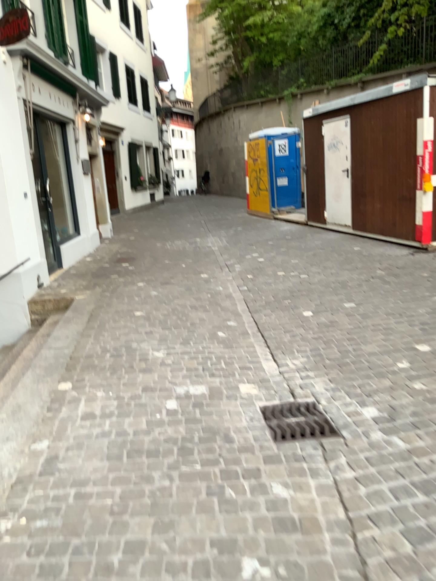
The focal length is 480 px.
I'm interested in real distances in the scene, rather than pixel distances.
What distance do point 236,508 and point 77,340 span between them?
8.61ft

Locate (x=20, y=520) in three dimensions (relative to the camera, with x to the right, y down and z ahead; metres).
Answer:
(-0.84, 0.98, 2.04)

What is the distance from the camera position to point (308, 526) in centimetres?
197

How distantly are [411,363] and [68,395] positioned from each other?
8.00ft

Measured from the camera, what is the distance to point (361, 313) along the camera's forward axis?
15.4 feet

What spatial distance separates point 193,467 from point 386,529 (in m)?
0.92

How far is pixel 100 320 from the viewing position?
4.85m

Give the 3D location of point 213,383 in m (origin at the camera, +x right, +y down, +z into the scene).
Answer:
(-0.04, 0.67, 3.39)

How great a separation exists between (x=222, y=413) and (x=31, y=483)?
1.15 metres

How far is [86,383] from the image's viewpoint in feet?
11.0

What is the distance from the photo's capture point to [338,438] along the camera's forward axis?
264cm

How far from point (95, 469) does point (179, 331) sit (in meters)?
2.17

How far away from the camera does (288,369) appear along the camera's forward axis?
3613mm

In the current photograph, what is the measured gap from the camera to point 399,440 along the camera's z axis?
2.56 metres

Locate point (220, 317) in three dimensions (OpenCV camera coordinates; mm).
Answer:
(14, 290, 4836)

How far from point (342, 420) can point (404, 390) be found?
1.85ft

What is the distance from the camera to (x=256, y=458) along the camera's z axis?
247 cm

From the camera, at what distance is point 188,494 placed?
7.14ft
